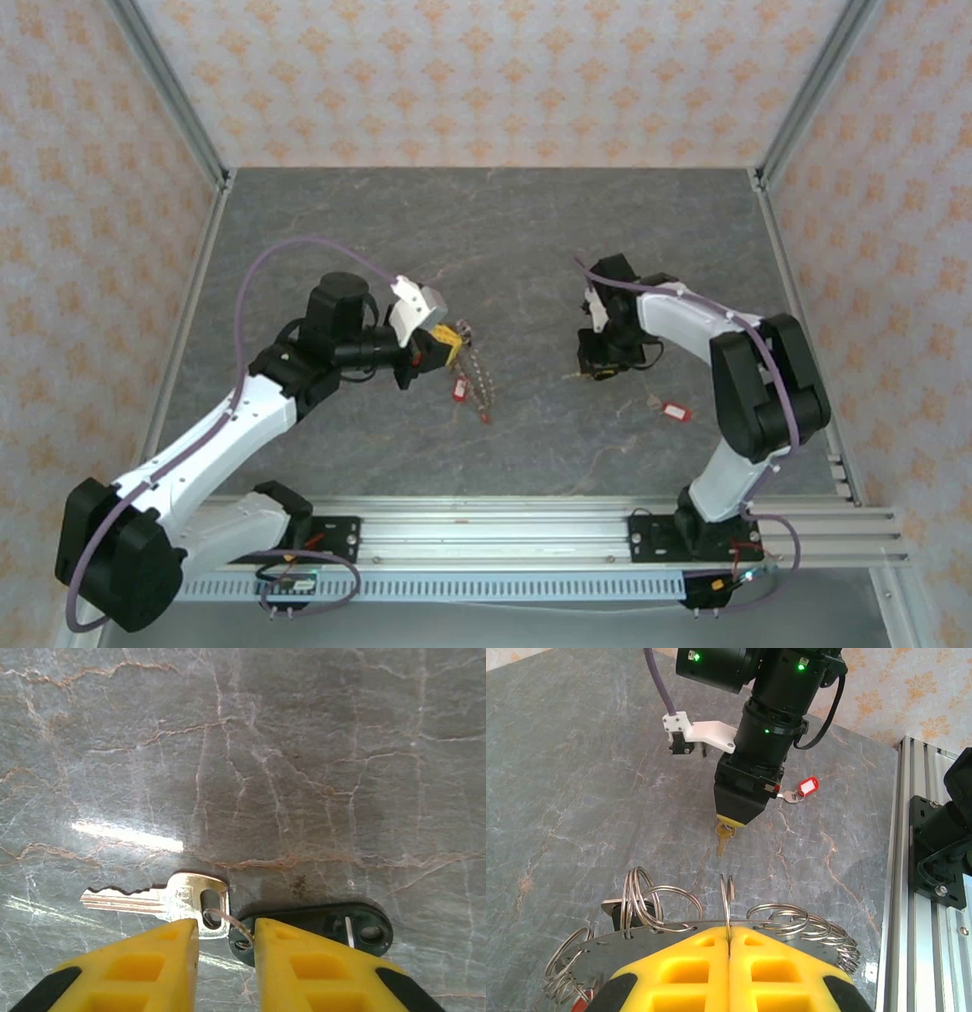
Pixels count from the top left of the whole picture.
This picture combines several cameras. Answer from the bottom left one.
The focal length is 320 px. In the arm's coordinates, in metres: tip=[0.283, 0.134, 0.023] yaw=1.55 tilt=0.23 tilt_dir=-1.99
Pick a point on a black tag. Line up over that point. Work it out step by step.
Black tag: at (321, 923)
Going straight down, the gripper lands at: (233, 913)
Gap right in the picture ≈ 0.027 m
Gap up in the picture ≈ 0.001 m
Picture right, in the arm's axes = (cos(yaw), sin(yaw)) = (cos(1.55), sin(1.55)) = (0.021, 1.000)
Picture up, in the arm's axes = (-sin(yaw), cos(yaw)) = (-1.000, 0.021)
Move = gap right · picture right + gap up · picture up = 0.027 · (0.021, 1.000) + 0.001 · (-1.000, 0.021) = (0.000, 0.027) m
Target = tip + move = (0.283, 0.134) + (0.000, 0.027) = (0.283, 0.161) m
Length of the move = √(0.000² + 0.027²) = 0.027 m
Lined up before moving (within 0.02 m)? 0.027 ≥ 0.02, so no
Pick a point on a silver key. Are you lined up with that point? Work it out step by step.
Silver key: at (165, 897)
Going straight down, the gripper lands at: (233, 913)
Gap right in the picture ≈ -0.022 m
Gap up in the picture ≈ 0.004 m
Picture right, in the arm's axes = (cos(yaw), sin(yaw)) = (cos(1.55), sin(1.55)) = (0.021, 1.000)
Picture up, in the arm's axes = (-sin(yaw), cos(yaw)) = (-1.000, 0.021)
Move = gap right · picture right + gap up · picture up = -0.022 · (0.021, 1.000) + 0.004 · (-1.000, 0.021) = (-0.004, -0.022) m
Target = tip + move = (0.283, 0.134) + (-0.004, -0.022) = (0.279, 0.112) m
Length of the move = √((-0.004)² + (-0.022)²) = 0.022 m
Lined up (within 0.02 m)? 0.022 ≥ 0.02, so no
